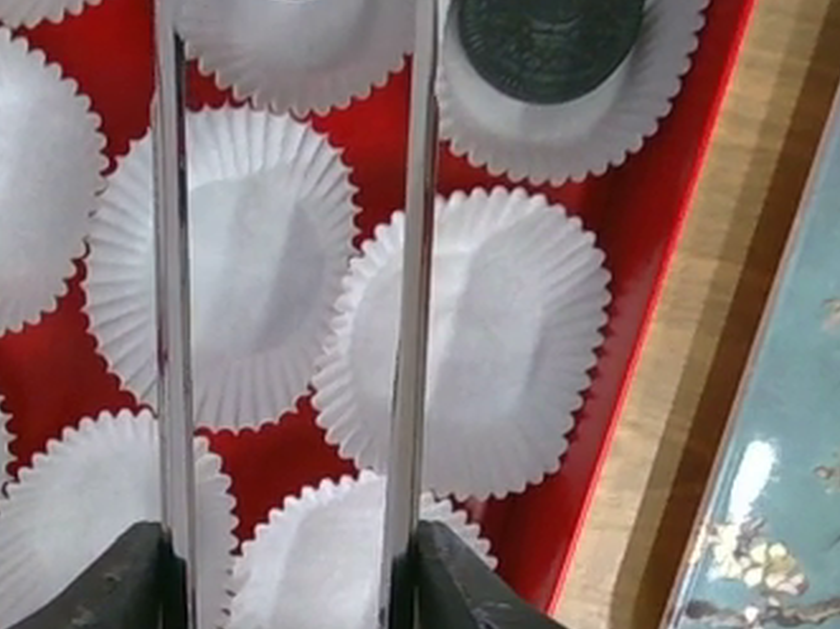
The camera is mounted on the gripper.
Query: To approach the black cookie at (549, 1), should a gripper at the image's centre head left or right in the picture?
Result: right
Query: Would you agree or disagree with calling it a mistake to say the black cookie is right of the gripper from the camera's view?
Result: disagree
